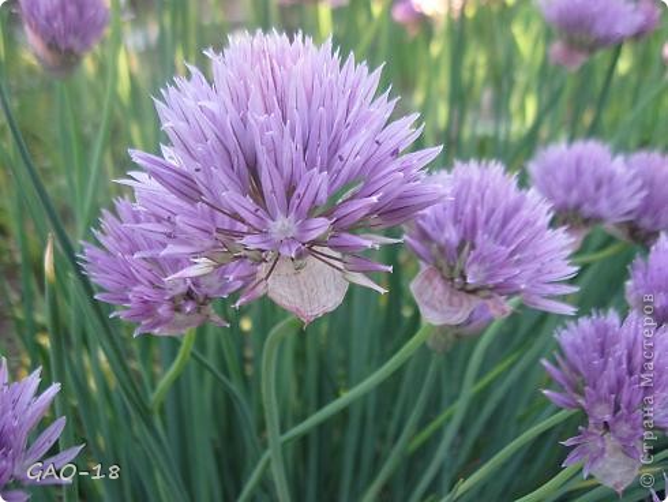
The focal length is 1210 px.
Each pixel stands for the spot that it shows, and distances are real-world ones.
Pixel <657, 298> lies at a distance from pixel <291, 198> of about 7 cm.
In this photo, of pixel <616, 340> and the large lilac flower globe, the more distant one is pixel <616, 340>.
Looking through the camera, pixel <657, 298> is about 19 cm away.
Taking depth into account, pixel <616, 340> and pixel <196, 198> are 7 cm apart.
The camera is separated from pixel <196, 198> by 15 cm.
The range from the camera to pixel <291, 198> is 15 cm.
